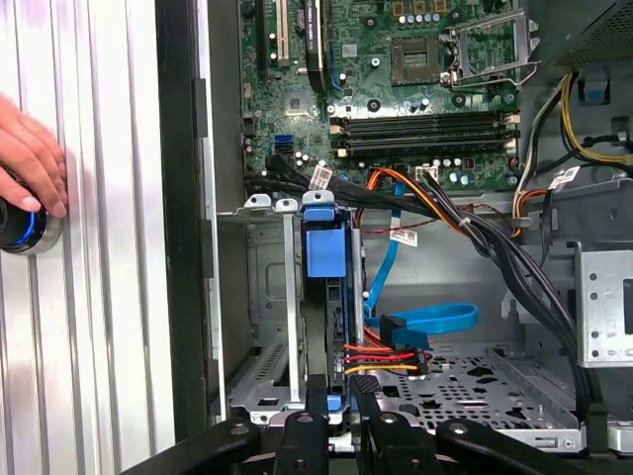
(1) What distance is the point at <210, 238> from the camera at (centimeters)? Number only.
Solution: 21.3
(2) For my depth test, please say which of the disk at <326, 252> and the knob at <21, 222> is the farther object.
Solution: knob
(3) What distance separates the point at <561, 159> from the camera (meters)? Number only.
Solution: 0.346
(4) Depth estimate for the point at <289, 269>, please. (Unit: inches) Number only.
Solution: 8.8
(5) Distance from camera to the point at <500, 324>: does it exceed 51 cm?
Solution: No
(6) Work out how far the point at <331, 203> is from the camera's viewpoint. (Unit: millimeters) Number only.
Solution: 218
